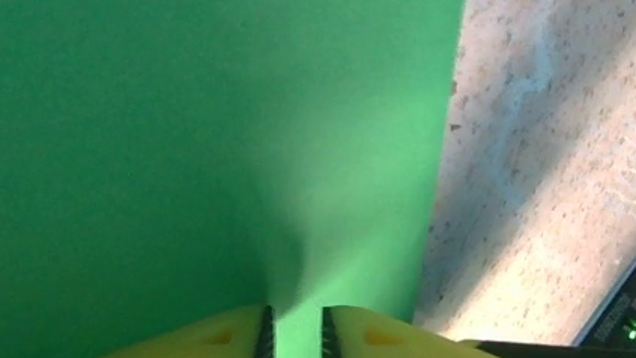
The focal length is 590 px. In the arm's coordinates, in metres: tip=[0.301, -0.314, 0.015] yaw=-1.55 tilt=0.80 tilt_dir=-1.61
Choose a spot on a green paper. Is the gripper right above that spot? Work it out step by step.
Green paper: pixel (102, 157)
Spot straight below the gripper: (281, 321)
Gap right in the image ≈ -0.024 m
Gap up in the image ≈ 0.044 m
Image right, in the arm's axes = (cos(yaw), sin(yaw)) = (cos(-1.55), sin(-1.55)) = (0.021, -1.000)
Image up, in the arm's axes = (-sin(yaw), cos(yaw)) = (1.000, 0.021)
Move = gap right · image right + gap up · image up = -0.024 · (0.021, -1.000) + 0.044 · (1.000, 0.021) = (0.043, 0.025) m
Target = tip + move = (0.301, -0.314) + (0.043, 0.025) = (0.344, -0.289) m
Distance to move = √(0.043² + 0.025²) = 0.050 m
Lined up (within 0.02 m)? 0.050 ≥ 0.02, so no
